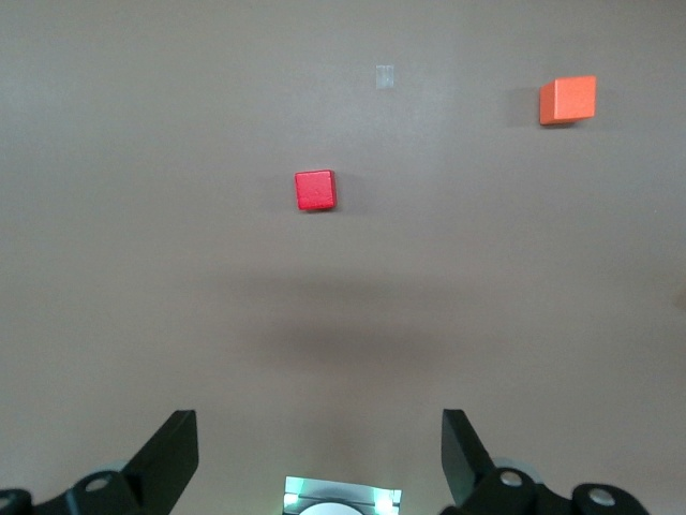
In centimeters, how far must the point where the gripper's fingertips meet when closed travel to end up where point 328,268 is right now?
46.3

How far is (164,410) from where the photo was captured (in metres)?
0.692

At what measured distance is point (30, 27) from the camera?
0.576 metres

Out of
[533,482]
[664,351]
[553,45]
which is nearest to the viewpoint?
[533,482]

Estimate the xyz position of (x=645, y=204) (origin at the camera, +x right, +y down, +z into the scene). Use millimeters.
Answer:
(420, -81, 577)

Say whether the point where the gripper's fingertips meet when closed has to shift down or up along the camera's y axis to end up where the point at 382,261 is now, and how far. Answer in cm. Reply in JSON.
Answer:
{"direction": "up", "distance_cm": 6.4}

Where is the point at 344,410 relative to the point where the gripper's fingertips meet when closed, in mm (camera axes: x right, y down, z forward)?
(7, 178, 508)

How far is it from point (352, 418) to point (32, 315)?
54.7 cm

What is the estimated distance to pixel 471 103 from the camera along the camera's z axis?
56.3 centimetres

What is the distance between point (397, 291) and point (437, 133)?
9.17 inches

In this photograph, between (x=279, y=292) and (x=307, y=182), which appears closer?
(x=307, y=182)

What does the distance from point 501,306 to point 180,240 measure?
493 mm

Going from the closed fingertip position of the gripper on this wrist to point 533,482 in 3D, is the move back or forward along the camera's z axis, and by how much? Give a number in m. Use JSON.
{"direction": "back", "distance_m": 0.060}

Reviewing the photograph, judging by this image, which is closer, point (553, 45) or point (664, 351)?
point (553, 45)

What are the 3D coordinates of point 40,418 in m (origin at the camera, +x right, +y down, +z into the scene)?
(-0.528, 0.270, 0.711)

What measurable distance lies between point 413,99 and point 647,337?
0.495m

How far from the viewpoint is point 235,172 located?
0.602 m

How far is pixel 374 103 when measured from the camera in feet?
1.873

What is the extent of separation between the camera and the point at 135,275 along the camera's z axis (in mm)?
645

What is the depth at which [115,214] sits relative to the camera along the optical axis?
24.65 inches

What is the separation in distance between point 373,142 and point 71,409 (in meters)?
0.670

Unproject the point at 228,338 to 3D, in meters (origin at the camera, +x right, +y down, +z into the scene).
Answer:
(-0.186, 0.121, 0.658)

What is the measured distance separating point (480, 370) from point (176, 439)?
1.923 feet

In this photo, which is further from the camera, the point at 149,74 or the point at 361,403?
the point at 361,403

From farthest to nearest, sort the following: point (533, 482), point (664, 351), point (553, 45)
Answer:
point (664, 351), point (553, 45), point (533, 482)

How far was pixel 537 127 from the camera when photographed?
22.21 inches

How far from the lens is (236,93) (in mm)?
579
